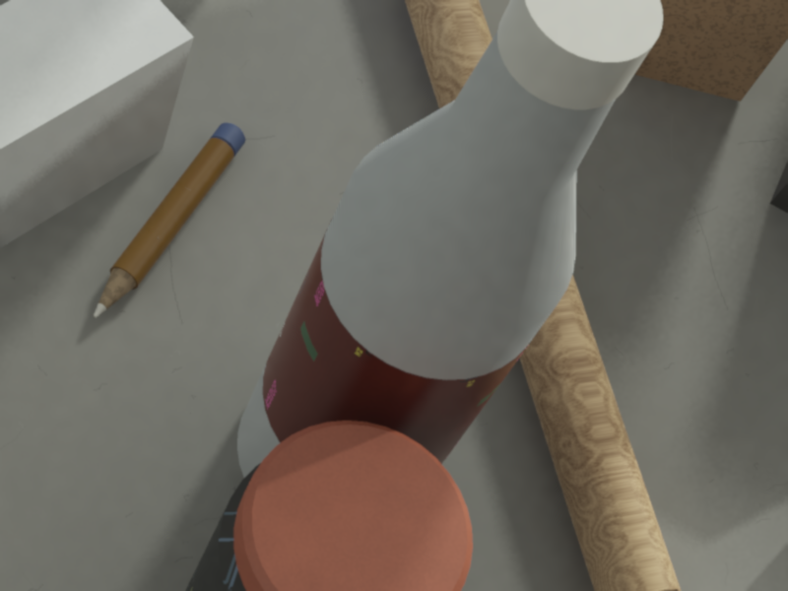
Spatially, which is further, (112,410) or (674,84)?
(674,84)

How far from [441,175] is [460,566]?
0.328 feet

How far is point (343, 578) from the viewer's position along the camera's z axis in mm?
431

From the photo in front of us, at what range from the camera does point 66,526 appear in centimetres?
52.5

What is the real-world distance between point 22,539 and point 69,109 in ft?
0.410

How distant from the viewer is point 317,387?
476mm

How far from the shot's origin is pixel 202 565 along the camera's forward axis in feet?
1.550

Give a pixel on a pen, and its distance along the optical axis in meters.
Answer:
(171, 214), 0.572 meters

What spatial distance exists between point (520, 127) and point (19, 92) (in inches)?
7.60

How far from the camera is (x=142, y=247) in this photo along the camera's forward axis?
56.4 cm

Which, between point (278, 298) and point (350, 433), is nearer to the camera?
point (350, 433)

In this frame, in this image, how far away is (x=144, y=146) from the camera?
582mm

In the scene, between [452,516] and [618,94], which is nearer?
[618,94]

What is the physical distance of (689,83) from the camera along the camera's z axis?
0.664 m

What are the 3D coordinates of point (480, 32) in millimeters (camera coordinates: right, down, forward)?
(30, -91, 622)

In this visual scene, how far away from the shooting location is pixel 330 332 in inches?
17.93

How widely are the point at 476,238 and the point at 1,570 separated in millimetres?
192

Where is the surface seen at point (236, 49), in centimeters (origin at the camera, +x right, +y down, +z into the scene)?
(-5.4, -8.5, 62.2)
